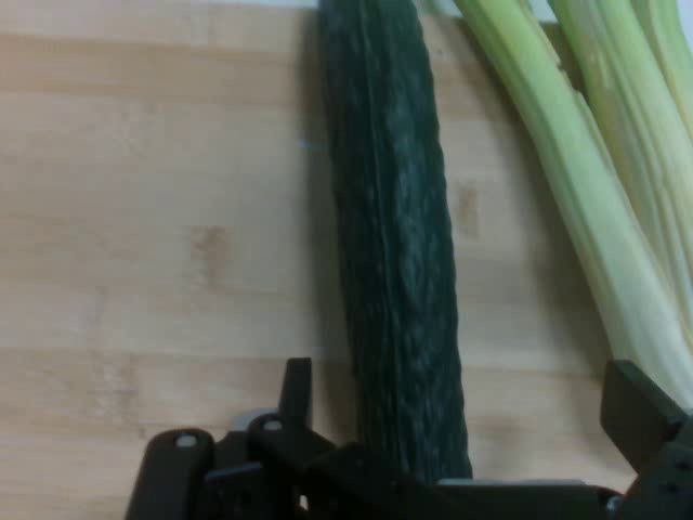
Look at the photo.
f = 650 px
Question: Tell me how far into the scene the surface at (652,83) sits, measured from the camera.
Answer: 22.4 cm.

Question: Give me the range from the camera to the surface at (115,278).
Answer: 23.6 cm.

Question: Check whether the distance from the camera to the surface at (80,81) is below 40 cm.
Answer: Yes.

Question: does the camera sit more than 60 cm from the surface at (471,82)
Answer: No.

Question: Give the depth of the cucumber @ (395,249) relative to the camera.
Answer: 20.9 cm.

